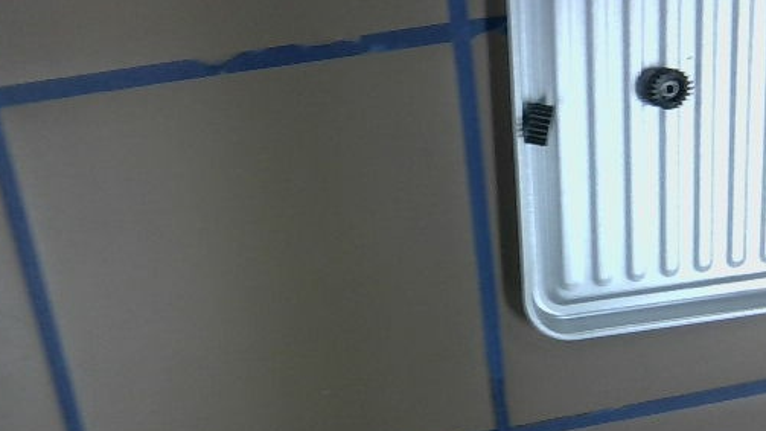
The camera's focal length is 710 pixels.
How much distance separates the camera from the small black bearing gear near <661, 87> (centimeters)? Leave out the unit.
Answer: 37.4
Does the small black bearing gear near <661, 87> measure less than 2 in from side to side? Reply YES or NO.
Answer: YES
